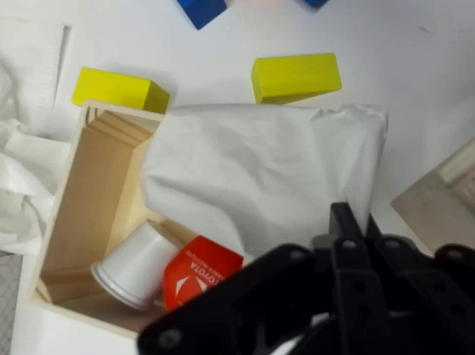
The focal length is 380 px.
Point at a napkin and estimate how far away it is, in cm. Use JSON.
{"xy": [261, 170], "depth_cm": 16.7}
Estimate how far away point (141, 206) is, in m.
0.289
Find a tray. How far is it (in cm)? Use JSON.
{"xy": [77, 206], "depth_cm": 24.5}
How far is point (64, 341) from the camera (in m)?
0.293
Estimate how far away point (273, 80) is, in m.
0.258
